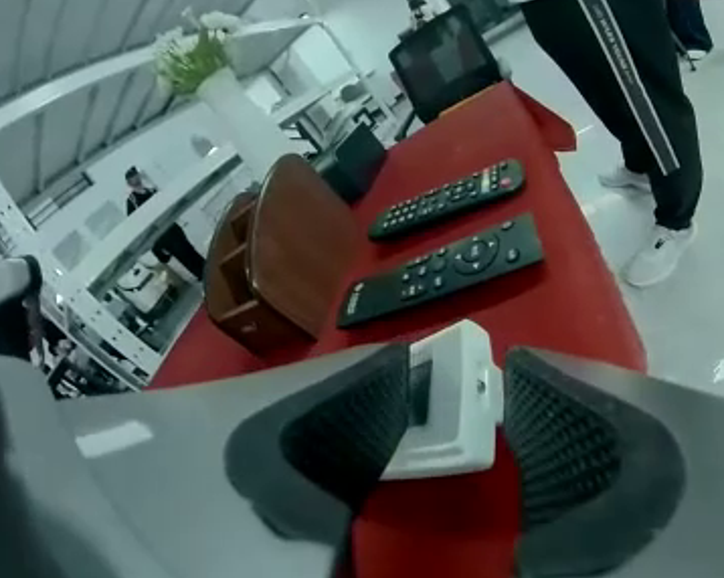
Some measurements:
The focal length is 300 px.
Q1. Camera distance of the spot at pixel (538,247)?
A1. 5.6 inches from the camera.

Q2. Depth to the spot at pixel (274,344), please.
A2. Approximately 12.3 inches.

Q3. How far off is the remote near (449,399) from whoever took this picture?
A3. Somewhere near 4.4 inches.

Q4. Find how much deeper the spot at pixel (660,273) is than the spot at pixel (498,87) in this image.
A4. Roughly 10.7 inches farther from the camera.

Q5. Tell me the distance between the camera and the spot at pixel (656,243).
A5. 27.5 inches from the camera.

